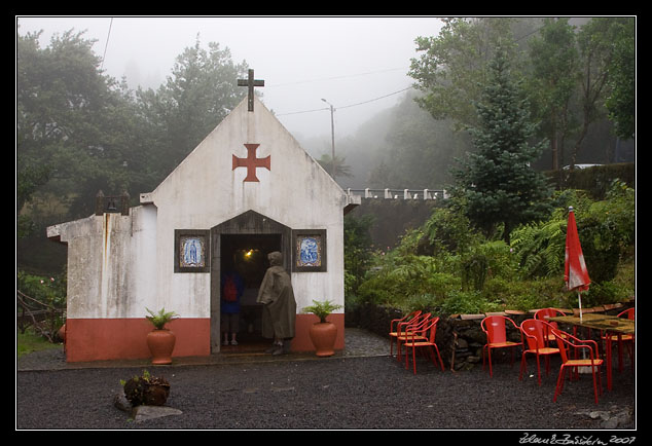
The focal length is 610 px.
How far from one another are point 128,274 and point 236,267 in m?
4.39

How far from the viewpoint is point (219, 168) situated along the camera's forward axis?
40.3 feet

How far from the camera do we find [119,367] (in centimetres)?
1094

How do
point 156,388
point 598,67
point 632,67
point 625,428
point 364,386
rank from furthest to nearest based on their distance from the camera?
point 598,67, point 632,67, point 364,386, point 156,388, point 625,428

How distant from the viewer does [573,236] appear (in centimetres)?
792

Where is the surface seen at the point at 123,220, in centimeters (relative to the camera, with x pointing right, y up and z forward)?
(-392, 5, 1192)

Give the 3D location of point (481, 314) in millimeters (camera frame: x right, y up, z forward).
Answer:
(2521, -1489, 9938)

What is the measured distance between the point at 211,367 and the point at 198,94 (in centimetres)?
3389

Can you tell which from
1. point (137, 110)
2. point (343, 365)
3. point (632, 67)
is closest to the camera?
point (343, 365)

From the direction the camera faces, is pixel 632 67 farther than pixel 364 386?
Yes

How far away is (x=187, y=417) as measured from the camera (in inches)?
281

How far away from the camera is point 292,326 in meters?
11.8

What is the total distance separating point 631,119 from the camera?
22500 mm

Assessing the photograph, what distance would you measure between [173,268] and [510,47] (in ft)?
98.0

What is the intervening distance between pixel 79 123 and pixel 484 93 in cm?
2693

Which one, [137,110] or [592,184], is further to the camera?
[137,110]

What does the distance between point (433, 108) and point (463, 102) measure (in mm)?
1702

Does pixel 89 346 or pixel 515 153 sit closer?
pixel 89 346

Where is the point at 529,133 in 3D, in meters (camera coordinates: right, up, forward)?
(5.49, 2.43, 16.61)

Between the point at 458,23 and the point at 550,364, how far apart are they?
101 feet

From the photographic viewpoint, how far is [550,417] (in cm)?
665

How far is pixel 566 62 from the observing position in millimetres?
30312

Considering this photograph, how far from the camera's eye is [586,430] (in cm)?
602
